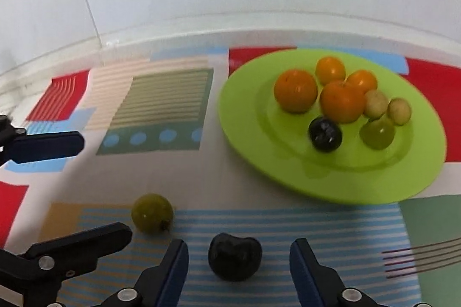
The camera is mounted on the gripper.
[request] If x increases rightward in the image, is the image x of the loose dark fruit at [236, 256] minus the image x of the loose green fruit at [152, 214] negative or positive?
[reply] Positive
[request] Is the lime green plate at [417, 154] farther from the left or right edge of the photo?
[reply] Left
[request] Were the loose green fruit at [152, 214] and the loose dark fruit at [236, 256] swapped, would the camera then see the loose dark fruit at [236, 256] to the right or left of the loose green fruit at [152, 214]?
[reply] Left
